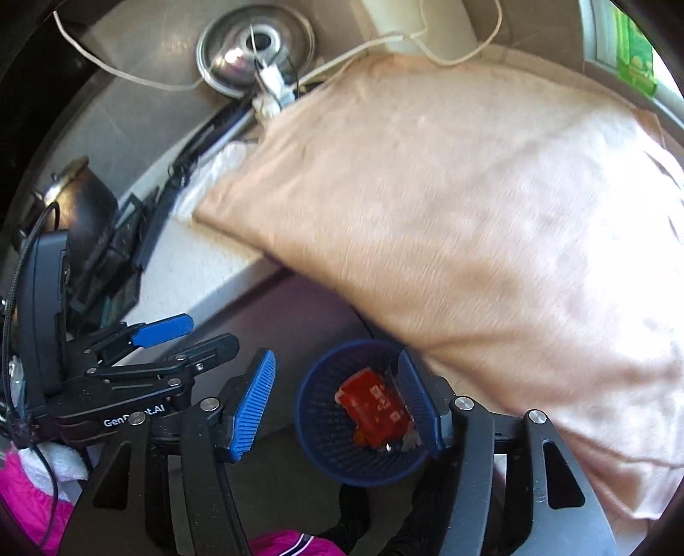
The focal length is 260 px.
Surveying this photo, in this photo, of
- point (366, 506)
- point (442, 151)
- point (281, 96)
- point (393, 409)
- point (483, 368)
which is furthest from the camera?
point (366, 506)

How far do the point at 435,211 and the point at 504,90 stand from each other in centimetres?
31.4

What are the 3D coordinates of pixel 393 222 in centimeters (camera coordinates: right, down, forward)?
(4.1, -4.7, 19.2)

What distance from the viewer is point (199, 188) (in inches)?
15.36

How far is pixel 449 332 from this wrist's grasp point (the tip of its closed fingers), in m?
0.064

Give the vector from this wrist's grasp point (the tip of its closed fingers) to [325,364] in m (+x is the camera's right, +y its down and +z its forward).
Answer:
(-0.024, 0.108, 0.332)

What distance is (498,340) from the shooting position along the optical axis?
0.393ft

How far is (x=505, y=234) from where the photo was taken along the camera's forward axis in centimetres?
14.3

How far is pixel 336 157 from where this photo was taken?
264 millimetres

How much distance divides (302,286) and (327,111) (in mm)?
274

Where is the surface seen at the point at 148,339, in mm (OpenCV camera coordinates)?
(-150, 44, 165)

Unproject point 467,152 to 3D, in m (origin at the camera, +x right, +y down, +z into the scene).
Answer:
(0.124, -0.127, 0.208)

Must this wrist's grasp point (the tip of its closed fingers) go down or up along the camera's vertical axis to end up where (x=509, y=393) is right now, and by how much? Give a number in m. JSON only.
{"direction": "down", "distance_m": 0.021}

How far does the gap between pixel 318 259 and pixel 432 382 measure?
135 mm

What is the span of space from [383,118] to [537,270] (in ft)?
0.882

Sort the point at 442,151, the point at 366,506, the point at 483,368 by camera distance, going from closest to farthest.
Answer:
1. the point at 483,368
2. the point at 442,151
3. the point at 366,506

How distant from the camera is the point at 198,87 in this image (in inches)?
18.47

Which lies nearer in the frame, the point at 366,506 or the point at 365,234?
the point at 365,234

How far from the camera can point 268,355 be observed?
10.9cm

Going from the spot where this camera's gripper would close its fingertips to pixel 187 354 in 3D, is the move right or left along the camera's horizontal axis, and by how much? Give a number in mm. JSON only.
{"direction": "left", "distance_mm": 83}

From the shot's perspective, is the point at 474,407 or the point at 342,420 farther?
the point at 342,420

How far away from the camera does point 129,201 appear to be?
0.450 metres

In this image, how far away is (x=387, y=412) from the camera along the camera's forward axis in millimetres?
481

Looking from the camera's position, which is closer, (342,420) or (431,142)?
(431,142)

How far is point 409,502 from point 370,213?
95.6 cm

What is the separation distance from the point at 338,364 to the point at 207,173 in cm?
43.4

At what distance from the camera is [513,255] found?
0.134 m
